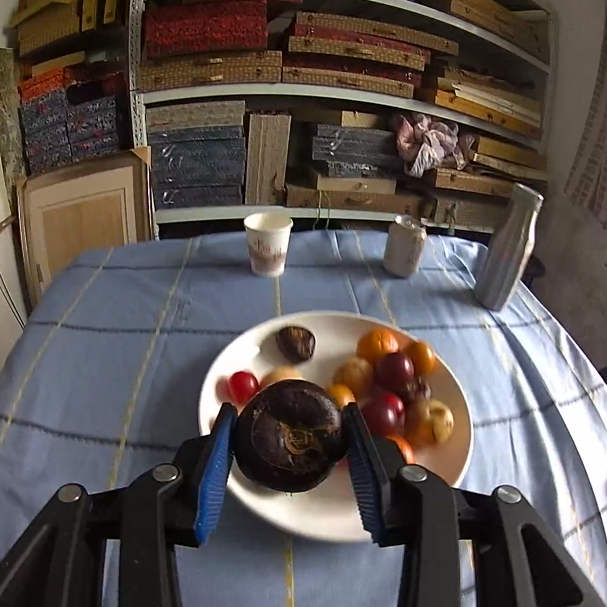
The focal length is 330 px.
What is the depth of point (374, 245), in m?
0.586
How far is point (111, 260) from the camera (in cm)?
51.9
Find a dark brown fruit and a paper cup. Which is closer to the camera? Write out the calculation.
Dark brown fruit: pixel (288, 445), depth ~ 10.3 cm
Paper cup: pixel (267, 230), depth ~ 44.2 cm
Comparison: 10.3 < 44.2
Closer to the camera: dark brown fruit
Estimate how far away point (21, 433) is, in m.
0.251
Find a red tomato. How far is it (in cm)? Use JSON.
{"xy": [244, 385], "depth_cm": 29.3}
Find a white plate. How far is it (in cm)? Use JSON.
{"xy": [323, 512], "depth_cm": 22.6}
